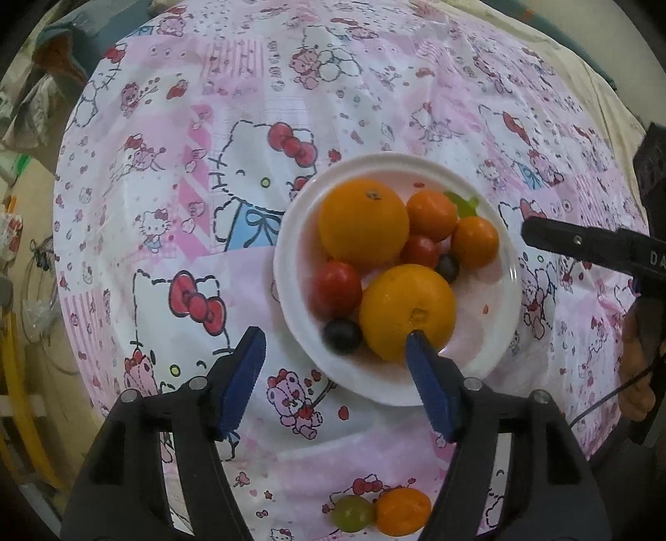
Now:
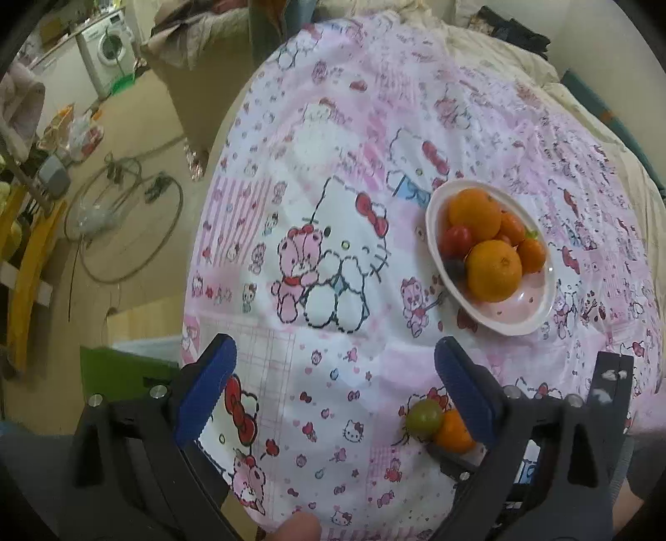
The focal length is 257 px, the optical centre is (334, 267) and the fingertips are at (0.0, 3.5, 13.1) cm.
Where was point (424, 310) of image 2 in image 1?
[311, 407]
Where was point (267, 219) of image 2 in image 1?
[110, 344]
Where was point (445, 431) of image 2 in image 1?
[383, 516]
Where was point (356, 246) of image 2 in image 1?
[188, 365]
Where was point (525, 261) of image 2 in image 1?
[466, 258]
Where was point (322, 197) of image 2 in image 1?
[135, 307]
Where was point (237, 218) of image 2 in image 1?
[97, 340]
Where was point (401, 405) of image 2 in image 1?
[322, 504]
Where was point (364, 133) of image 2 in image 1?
[180, 163]
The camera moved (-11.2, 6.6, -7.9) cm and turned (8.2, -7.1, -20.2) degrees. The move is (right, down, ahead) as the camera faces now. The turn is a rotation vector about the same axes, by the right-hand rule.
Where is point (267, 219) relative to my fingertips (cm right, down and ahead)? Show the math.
Same point in image 1: (110, 344)
Lens distortion: too large to triangulate
Depth by eye ≈ 23.6 cm
Right of the camera ≈ -6.4 cm
Down from the camera ≈ -4.6 cm
Offset = (right, down, depth) - fingertips = (-6.4, -4.6, 23.6) - (0.0, 3.5, 13.1) = (-6.4, -8.1, 10.5) cm
Would closing now pinch that exact spot? no
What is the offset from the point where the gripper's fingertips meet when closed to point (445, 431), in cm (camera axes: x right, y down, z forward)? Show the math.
Same point in image 1: (383, 516)
Lens distortion: too large to triangulate
Depth by eye ≈ 16.1 cm
Right of the camera ≈ 8.9 cm
Down from the camera ≈ 13.2 cm
Offset = (right, down, depth) - fingertips = (8.9, 13.2, 16.1) - (0.0, 3.5, 13.1) = (8.9, 9.7, 3.0) cm
Would closing now pinch that exact spot? no
